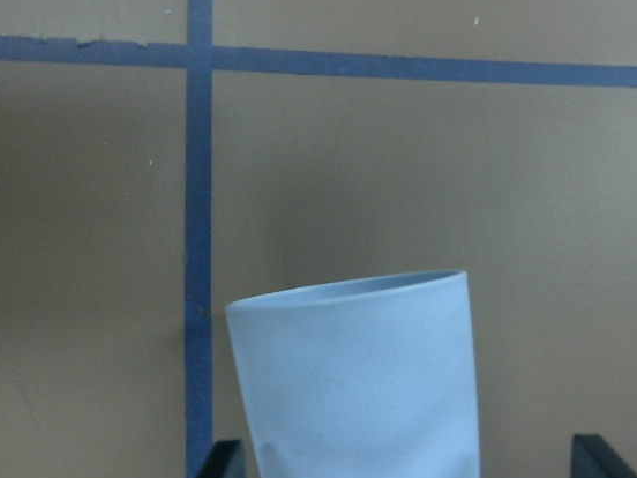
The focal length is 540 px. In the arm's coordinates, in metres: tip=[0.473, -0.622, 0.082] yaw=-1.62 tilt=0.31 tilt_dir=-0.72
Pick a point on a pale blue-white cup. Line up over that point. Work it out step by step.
Pale blue-white cup: at (356, 370)
Going straight down, the gripper lands at: (381, 430)
Error right in the picture: about -0.009 m
Error up in the picture: about 0.023 m
Picture right, in the arm's axes = (cos(yaw), sin(yaw)) = (cos(-1.62), sin(-1.62)) = (-0.049, -0.999)
Picture up, in the arm's axes = (-sin(yaw), cos(yaw)) = (0.999, -0.049)
Move = error right * picture right + error up * picture up = -0.009 * (-0.049, -0.999) + 0.023 * (0.999, -0.049) = (0.023, 0.008) m
New position = tip + move = (0.473, -0.622) + (0.023, 0.008) = (0.496, -0.614) m
Length of the move = sqrt(0.023^2 + 0.008^2) = 0.024 m
Lined up already (within 0.02 m)? 0.024 >= 0.02, so no
